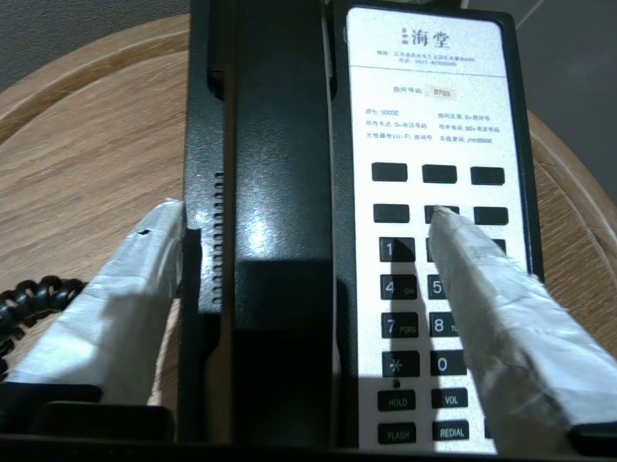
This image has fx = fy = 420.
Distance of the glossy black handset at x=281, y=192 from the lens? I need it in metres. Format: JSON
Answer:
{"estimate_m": 0.141}
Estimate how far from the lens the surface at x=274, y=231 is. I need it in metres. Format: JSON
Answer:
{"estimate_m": 0.138}
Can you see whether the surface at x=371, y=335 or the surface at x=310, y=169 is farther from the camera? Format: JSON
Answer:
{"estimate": "surface at x=371, y=335"}
